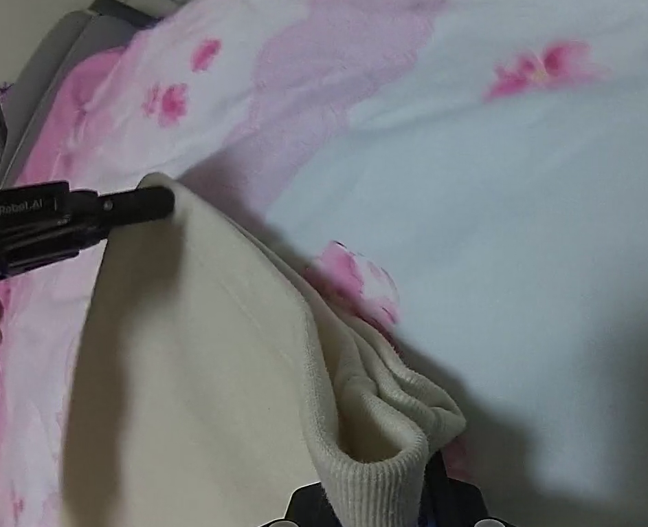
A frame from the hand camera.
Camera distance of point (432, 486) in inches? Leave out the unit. 3.1
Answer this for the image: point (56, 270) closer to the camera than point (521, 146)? no
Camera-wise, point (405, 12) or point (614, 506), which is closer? point (614, 506)
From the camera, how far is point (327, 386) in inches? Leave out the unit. 3.9
